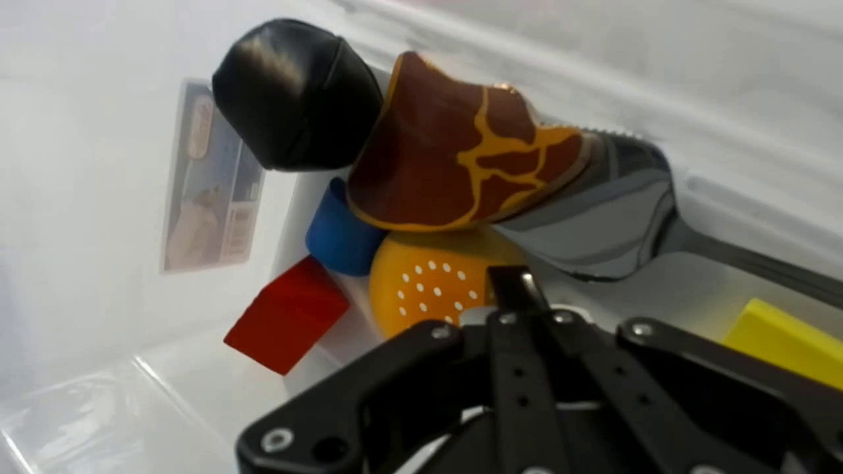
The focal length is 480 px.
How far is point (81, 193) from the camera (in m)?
0.35
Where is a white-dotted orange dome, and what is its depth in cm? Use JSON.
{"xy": [428, 284], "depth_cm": 17.2}
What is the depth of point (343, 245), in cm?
19.6
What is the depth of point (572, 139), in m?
0.14
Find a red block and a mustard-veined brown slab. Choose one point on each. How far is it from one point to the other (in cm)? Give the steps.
Red block: pixel (288, 316), depth ≈ 20.5 cm
Mustard-veined brown slab: pixel (434, 151), depth ≈ 15.8 cm
Gap in the image plane ≈ 8.6 cm
Depth gap = 20.5 − 15.8 = 4.7 cm
Distance = √(gap in the image plane² + depth gap²) = √(8.6² + 4.7²) = 9.8 cm
